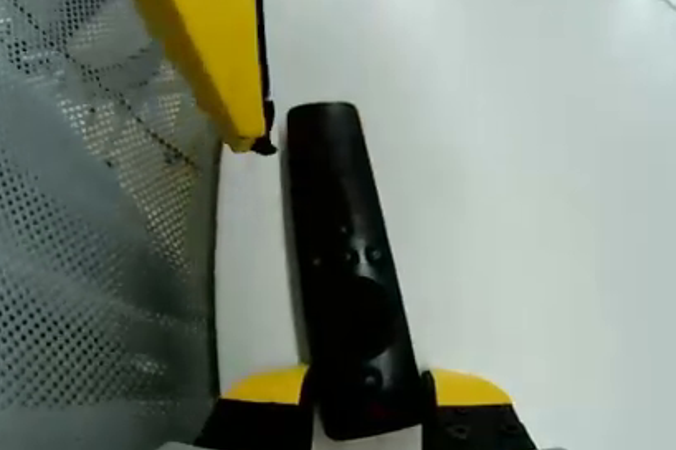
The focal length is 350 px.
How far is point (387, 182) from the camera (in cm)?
16.6
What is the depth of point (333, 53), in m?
0.214
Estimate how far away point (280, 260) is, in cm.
14.6
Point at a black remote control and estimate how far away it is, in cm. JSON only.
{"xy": [366, 378], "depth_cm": 10.9}
